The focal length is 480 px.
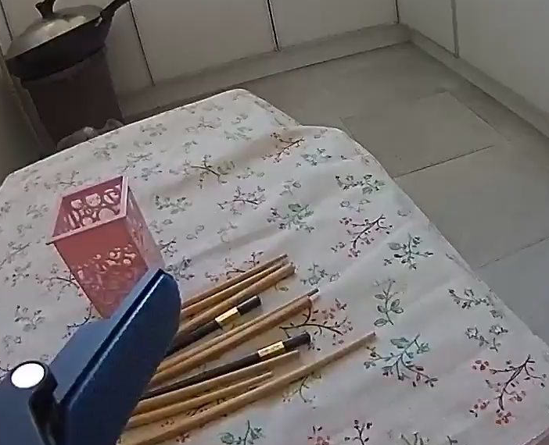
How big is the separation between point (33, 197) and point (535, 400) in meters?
0.65

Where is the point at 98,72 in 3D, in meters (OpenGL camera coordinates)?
(-0.467, 0.361, -1.141)

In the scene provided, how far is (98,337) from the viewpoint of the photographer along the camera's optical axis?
9.0 cm

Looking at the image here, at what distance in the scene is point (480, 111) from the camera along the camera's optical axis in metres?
1.05

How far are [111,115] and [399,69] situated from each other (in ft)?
2.76

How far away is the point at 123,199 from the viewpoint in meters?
0.39

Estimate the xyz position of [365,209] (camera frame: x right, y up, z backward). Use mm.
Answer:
(89, 12, -468)

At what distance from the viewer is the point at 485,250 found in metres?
0.73

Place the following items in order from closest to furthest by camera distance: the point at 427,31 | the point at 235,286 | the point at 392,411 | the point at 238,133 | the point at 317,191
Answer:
the point at 392,411 → the point at 235,286 → the point at 317,191 → the point at 238,133 → the point at 427,31

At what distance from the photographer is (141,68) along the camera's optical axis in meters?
1.38

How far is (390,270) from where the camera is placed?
1.292 ft

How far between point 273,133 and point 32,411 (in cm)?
56.6

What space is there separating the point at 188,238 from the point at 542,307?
49.2 centimetres

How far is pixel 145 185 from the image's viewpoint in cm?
58.9

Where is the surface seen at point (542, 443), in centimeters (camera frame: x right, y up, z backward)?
(16.4, -15.5, -25.9)

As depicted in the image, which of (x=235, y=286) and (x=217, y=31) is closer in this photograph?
(x=235, y=286)

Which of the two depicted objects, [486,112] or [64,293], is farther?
[486,112]

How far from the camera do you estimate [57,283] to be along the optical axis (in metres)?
0.49

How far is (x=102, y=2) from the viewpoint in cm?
122.9

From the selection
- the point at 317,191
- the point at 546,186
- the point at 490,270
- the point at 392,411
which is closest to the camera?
the point at 392,411

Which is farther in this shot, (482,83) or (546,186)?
(482,83)

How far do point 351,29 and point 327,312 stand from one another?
4.105ft

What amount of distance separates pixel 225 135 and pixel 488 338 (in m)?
0.44
